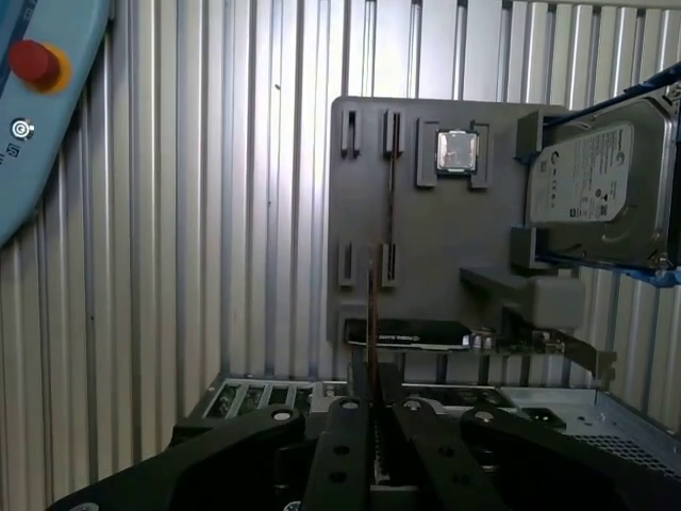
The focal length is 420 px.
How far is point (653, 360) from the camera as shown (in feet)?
1.289

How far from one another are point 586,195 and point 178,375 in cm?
35.9

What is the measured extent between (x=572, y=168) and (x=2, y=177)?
1.408ft

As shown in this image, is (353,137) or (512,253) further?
(512,253)

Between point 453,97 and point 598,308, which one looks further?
point 598,308

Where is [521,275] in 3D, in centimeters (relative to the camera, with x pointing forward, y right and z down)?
(37.3, 16.1, 1.3)

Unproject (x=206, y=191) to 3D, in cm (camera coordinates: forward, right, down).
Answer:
(36.3, -11.6, -6.0)

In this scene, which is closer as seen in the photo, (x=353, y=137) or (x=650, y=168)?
(x=650, y=168)

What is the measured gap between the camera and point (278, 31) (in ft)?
1.159

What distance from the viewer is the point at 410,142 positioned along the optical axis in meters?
0.355

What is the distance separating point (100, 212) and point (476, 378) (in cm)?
36.6

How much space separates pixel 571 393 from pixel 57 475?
480 mm

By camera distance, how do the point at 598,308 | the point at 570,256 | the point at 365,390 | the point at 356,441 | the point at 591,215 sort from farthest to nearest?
1. the point at 598,308
2. the point at 570,256
3. the point at 591,215
4. the point at 365,390
5. the point at 356,441

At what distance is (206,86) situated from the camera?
355 millimetres

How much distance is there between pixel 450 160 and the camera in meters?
0.348

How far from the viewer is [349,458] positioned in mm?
85

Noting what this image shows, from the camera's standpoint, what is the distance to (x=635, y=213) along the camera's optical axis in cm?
24.0

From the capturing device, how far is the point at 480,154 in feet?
1.151

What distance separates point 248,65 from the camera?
1.163 ft

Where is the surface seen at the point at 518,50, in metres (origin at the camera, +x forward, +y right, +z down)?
(0.360, 0.153, -0.182)

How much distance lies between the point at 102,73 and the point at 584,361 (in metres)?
0.431

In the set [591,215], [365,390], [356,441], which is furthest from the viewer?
[591,215]

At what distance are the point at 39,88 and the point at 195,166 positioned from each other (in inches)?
4.87
